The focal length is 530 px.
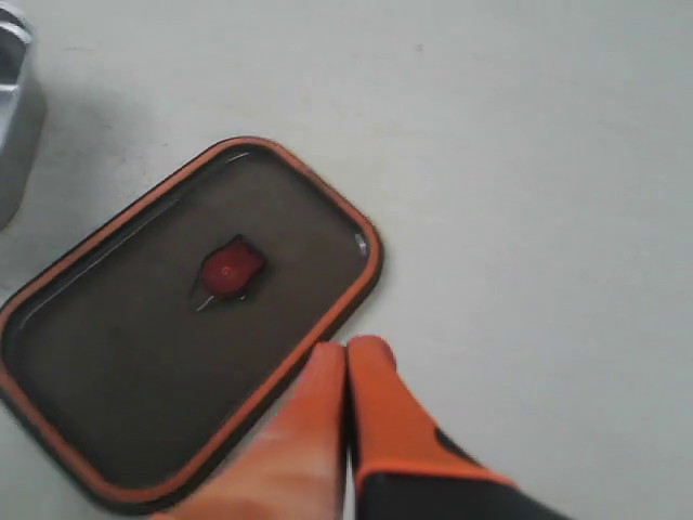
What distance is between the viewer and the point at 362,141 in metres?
0.414

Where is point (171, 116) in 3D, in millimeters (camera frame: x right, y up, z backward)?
(-129, 89, -397)

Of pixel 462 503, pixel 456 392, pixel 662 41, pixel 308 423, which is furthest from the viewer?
pixel 662 41

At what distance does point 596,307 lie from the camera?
0.380 meters

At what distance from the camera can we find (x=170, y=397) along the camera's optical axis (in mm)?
303

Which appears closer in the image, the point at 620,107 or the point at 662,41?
the point at 620,107

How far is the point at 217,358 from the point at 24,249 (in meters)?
0.139

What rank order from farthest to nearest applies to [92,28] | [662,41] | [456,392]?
[662,41] > [92,28] > [456,392]

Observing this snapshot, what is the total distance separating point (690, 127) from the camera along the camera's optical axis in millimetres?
480

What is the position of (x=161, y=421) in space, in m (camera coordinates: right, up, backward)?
(-0.101, -0.102, -0.296)

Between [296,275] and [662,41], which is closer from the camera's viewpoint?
[296,275]

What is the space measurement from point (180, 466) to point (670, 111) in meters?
0.490

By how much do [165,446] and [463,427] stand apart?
0.566 ft

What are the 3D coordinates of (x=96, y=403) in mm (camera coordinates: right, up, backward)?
(-136, -91, -295)

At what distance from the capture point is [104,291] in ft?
1.068

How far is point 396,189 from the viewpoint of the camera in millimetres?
399

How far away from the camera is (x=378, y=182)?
0.399m

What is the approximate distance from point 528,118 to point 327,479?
436mm

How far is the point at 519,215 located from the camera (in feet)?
1.331

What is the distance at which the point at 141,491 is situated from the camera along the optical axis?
0.889 feet

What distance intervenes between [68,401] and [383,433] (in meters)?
0.273

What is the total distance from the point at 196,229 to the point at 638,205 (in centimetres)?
34.1
